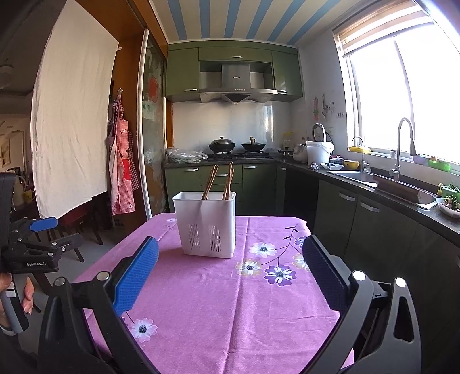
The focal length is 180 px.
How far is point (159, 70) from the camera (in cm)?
159.1
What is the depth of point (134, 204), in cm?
132.0
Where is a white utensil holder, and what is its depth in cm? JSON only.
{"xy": [208, 227], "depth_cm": 40.0}
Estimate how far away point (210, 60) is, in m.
1.75
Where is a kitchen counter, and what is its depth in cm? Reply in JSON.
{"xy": [345, 180], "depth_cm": 84.7}
